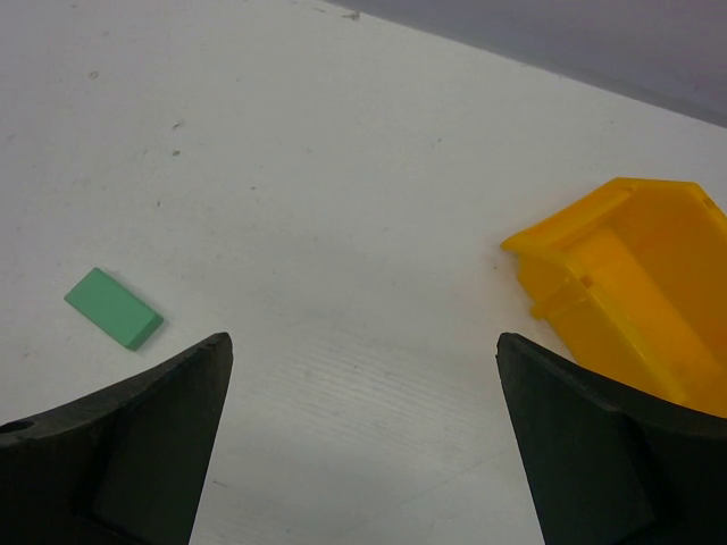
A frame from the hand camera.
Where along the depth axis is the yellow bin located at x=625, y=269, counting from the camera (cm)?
Roughly 36cm
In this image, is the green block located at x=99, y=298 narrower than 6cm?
Yes
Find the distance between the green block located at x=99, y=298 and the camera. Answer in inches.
Roughly 12in
